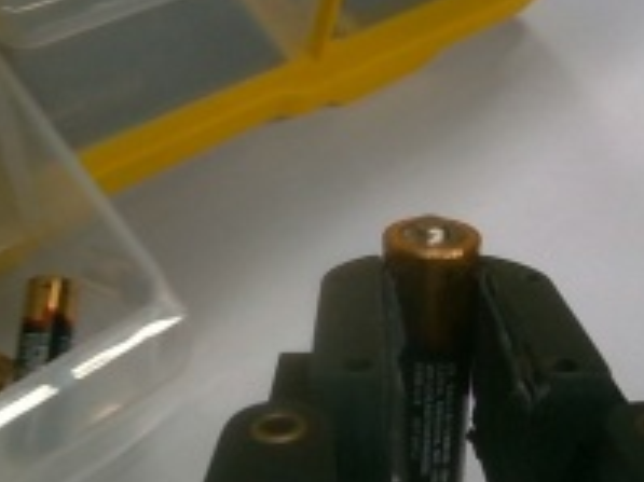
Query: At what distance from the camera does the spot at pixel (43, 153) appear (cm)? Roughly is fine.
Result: 16 cm
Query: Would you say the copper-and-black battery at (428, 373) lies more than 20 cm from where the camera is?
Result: No
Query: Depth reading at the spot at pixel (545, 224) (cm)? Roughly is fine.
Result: 30 cm
